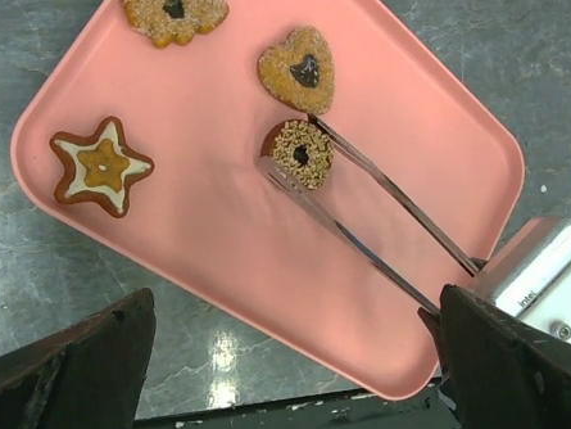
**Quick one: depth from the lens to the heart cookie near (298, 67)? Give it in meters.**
about 0.309 meters

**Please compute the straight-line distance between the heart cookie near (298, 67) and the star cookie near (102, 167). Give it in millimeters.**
about 130 millimeters

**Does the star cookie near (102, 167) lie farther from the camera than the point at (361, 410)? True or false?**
false

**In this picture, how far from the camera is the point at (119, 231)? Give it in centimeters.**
about 27.6 centimeters

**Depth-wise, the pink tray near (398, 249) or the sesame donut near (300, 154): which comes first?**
the sesame donut

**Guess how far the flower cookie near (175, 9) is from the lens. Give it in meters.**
about 0.278 meters

